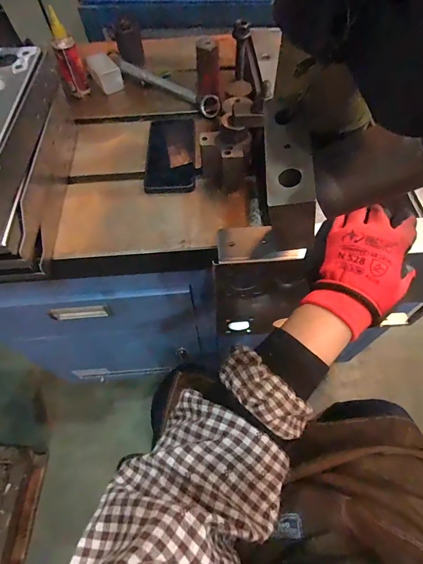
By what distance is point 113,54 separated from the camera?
0.649m

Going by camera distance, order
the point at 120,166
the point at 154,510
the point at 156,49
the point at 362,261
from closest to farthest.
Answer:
the point at 154,510 → the point at 362,261 → the point at 120,166 → the point at 156,49

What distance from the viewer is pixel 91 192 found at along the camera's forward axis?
0.497 m

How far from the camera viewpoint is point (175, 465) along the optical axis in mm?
228

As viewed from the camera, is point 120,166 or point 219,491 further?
point 120,166

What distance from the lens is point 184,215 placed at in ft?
1.526

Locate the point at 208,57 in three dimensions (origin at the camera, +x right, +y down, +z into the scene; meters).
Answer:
(-0.004, -0.380, 0.538)

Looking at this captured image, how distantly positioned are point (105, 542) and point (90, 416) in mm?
958

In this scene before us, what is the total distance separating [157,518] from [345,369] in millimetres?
1024

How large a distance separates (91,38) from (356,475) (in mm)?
1389

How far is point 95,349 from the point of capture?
80.9 cm

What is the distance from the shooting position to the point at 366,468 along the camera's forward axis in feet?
1.627

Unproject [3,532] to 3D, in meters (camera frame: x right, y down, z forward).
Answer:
(-0.510, 0.615, 0.790)

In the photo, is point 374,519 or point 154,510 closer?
point 154,510

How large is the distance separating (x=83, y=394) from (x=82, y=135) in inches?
33.07

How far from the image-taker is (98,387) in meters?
1.080

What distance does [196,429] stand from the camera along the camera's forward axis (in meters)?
0.246

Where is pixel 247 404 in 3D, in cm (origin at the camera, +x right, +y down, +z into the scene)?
(2.9, 9.7, 25.4)

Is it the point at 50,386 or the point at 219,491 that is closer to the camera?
the point at 219,491

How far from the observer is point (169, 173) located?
49.1 cm

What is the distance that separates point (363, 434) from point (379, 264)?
1.436 ft

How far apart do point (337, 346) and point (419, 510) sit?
1.143ft

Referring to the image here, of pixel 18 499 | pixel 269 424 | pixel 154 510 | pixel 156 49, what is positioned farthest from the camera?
pixel 18 499
